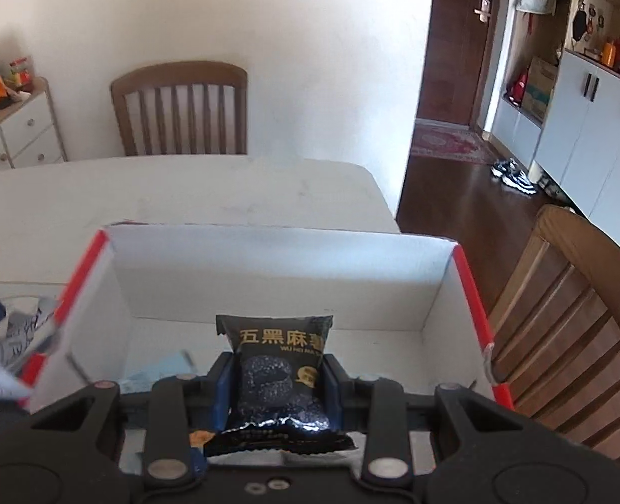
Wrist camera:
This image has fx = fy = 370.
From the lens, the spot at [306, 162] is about 57.6 cm away.
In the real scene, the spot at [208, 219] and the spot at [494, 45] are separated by 287.7 cm, point to point.
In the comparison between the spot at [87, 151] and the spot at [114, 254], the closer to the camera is the spot at [114, 254].
